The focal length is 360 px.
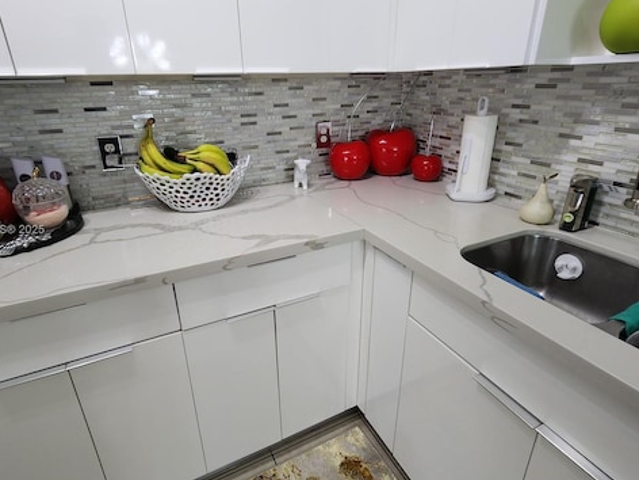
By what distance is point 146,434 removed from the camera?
1.04m

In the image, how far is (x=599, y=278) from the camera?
1044mm

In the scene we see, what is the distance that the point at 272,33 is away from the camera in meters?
1.07

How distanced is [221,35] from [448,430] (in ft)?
4.11

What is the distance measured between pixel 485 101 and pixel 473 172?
24 cm

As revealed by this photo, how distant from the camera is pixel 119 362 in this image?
923mm

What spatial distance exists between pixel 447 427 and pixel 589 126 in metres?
0.95

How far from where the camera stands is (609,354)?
2.08 feet

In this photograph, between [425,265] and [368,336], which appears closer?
[425,265]

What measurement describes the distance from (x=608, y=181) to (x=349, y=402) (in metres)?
1.13

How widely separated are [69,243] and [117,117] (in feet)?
1.50

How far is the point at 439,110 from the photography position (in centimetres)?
156

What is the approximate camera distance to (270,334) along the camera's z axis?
1.13m

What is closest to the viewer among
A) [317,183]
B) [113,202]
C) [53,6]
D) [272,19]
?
[53,6]

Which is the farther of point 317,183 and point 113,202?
point 317,183

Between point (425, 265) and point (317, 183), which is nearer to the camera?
point (425, 265)

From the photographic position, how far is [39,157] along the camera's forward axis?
1.12 m

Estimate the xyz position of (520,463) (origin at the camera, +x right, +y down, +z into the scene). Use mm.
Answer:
(428, 476, 813)

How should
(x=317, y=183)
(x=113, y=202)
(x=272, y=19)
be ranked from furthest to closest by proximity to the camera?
(x=317, y=183) → (x=113, y=202) → (x=272, y=19)

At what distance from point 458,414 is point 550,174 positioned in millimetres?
811

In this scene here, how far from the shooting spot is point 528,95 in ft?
3.99

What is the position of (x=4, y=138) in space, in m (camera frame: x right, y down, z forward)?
(-0.96, -0.31, 1.06)

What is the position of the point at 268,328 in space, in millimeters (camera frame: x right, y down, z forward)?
(-158, 270, 1115)
